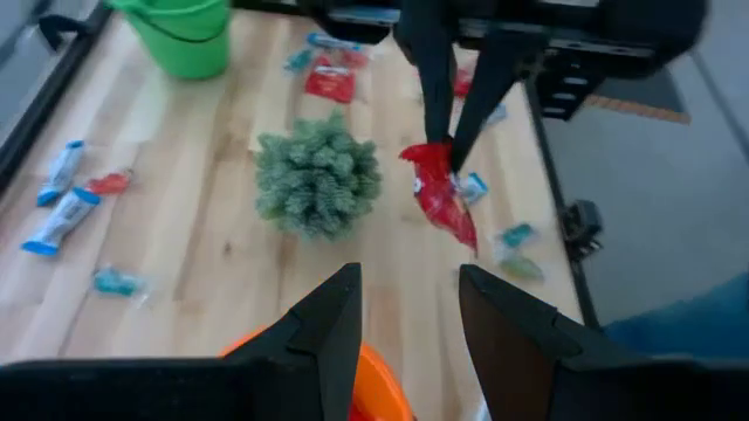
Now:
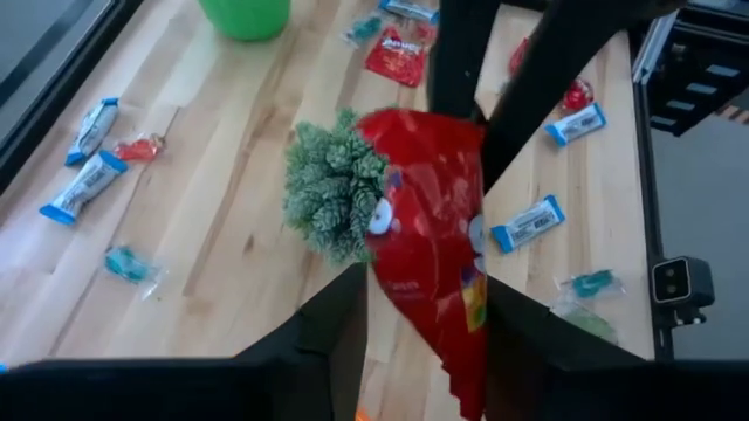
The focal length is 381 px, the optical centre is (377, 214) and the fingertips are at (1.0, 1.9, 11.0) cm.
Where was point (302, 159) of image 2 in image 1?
[269, 161]
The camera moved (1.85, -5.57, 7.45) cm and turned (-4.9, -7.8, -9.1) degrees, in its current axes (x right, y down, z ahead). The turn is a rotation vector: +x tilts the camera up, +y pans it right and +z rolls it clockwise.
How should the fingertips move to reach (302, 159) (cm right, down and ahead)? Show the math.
In image 1: (269, 161)
Lens distortion: small
Corrected for the turn = (269, 161) rotated by (4.9, 7.8, 9.1) degrees = (334, 117)
Disparity in y = 117 - 159 = -42 px
Pixels from centre = 117 - 214 = -97 px
Depth = (focal length * move down - pixels from centre * move ahead) / disparity = (381 * (-5.57) - (-97) * 7.45) / (-42) = (-2122.17 - (-722.65)) / (-42) = -1399.52 / (-42) = 33.3 cm
Right of the camera = (x - centre x) * depth / focal length = (302 - 377) * 33.3 / 381 = -6.6 cm
Down from the camera = (y - centre y) * depth / focal length = (159 - 214) * 33.3 / 381 = -4.8 cm
From the fingertips = (right, down, depth) - fingertips = (-6.6, -4.8, 33.3) - (1.0, 1.9, 11.0) = (-7.6, -6.7, 22.3) cm
Would closing now pinch that exact spot? no
